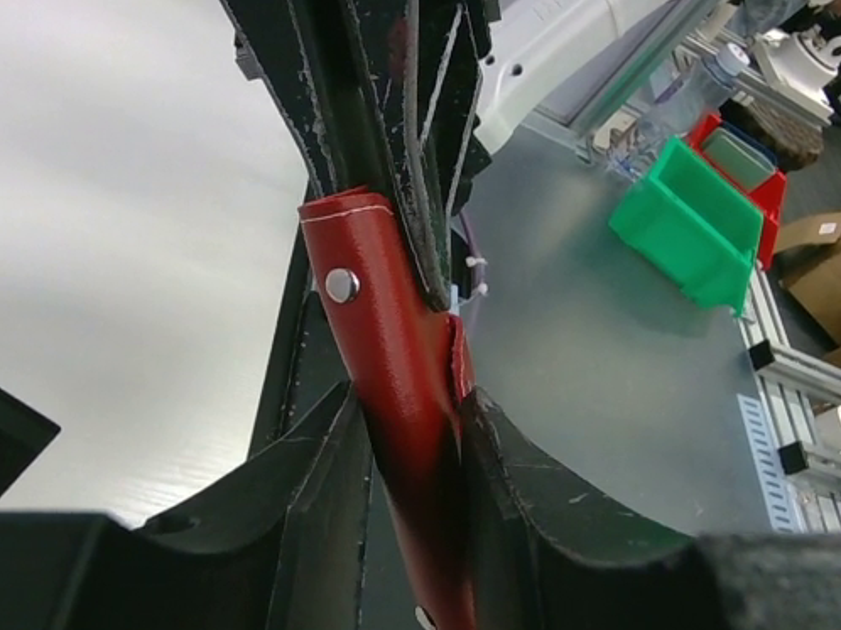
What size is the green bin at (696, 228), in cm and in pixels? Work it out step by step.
True span ≈ 15.0 cm
Opposite edges: (641, 180), (750, 274)
Apparent span = sqrt((750 - 641)^2 + (274 - 180)^2) = 144 px
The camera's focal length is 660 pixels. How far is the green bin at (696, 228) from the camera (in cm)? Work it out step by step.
Depth = focal length * true span / apparent span = 660 * 15.0 / 144 = 68.8 cm
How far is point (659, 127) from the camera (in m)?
0.784
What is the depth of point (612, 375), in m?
0.616
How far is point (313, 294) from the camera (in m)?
0.503
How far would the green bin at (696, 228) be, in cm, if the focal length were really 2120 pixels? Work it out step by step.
Depth = focal length * true span / apparent span = 2120 * 15.0 / 144 = 220.8 cm
